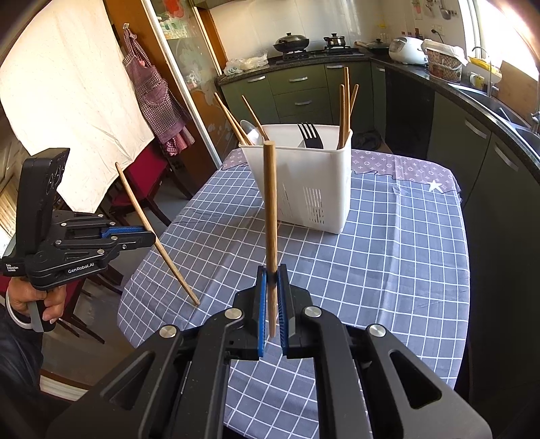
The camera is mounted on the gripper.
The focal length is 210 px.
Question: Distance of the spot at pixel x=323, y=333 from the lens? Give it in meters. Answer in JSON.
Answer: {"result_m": 0.066}

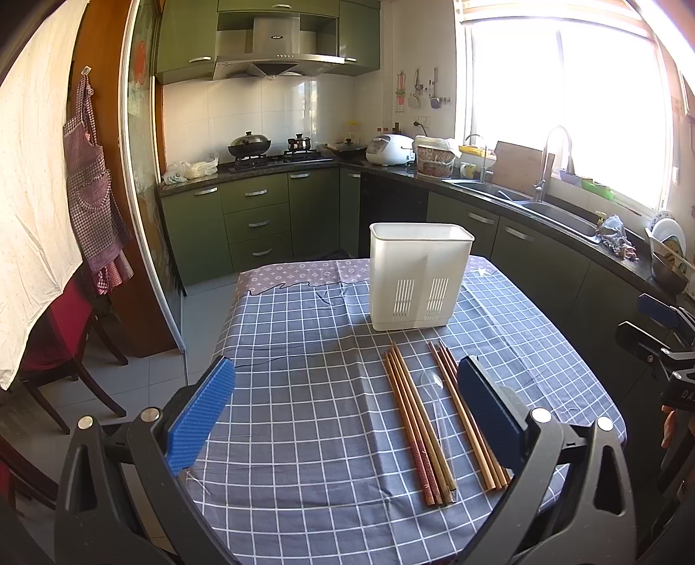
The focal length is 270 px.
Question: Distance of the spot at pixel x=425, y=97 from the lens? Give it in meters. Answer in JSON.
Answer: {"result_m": 1.541}

